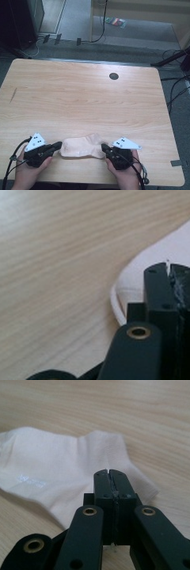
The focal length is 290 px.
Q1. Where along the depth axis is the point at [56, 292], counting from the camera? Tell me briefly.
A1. Approximately 14.4 cm.

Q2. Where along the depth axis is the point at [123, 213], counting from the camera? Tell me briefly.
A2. Approximately 18.5 cm.

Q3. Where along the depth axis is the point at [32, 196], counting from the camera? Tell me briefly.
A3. Approximately 18.5 cm.

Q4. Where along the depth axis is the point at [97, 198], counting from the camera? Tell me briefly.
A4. Approximately 19.1 cm.

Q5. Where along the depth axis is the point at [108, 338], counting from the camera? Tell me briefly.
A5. Approximately 13.1 cm.

